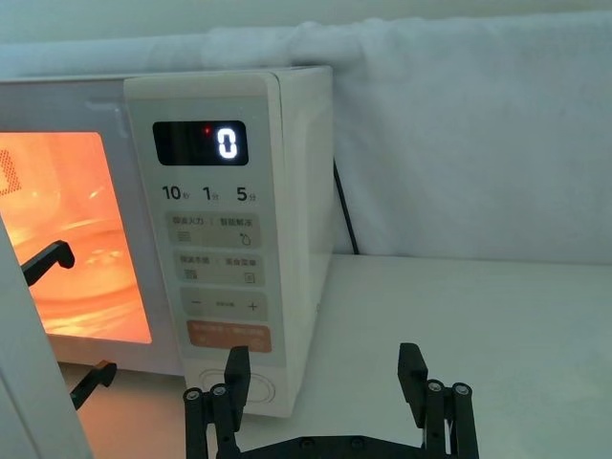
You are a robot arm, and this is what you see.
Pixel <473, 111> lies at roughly 0.434 m from the camera.
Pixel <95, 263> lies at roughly 0.436 m from the camera.
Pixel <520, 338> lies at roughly 0.372 m from the camera.
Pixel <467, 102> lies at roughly 0.432 m from the camera.
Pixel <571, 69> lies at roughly 0.399 m from the camera.
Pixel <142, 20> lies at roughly 0.513 m from the camera.
